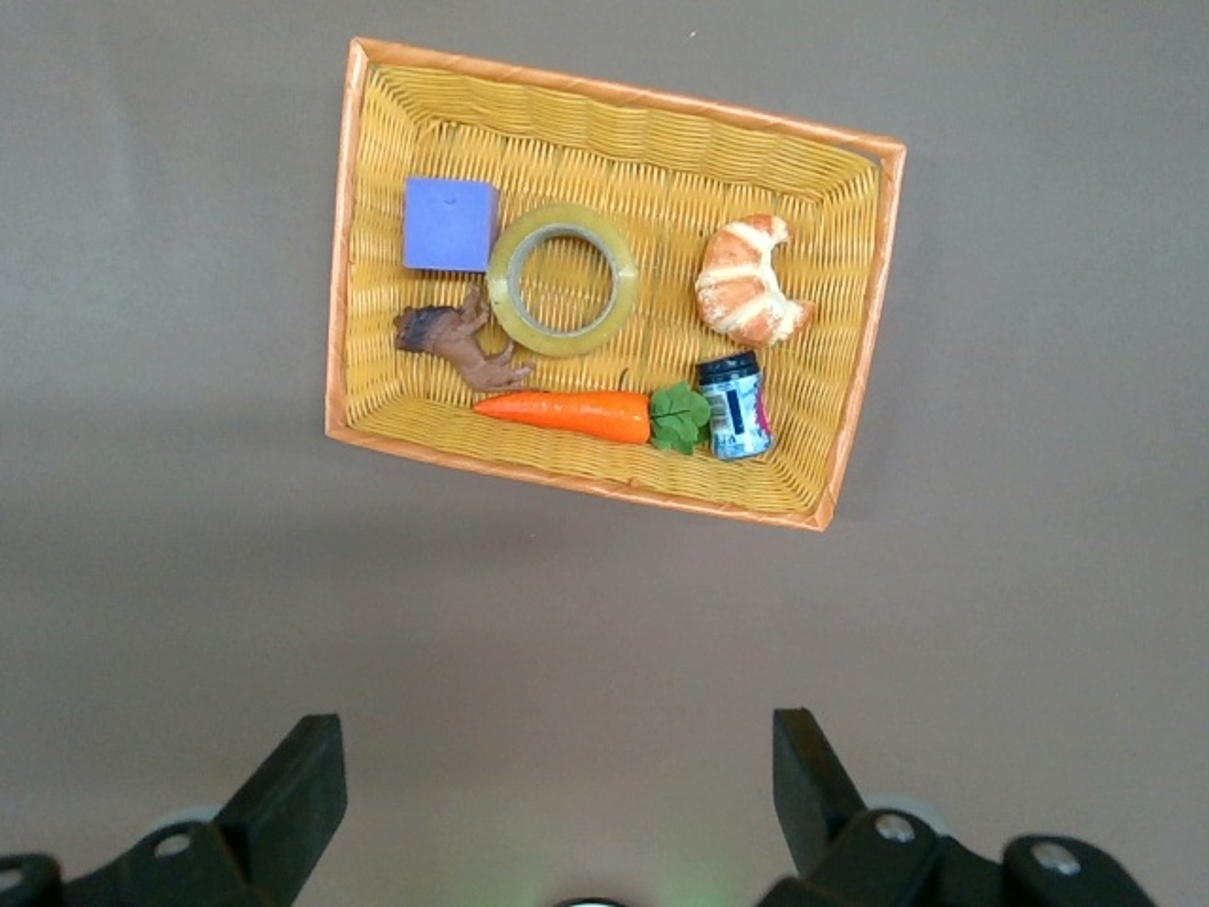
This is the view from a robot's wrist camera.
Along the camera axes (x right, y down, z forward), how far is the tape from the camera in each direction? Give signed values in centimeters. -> -4.2, -17.4, 54.2
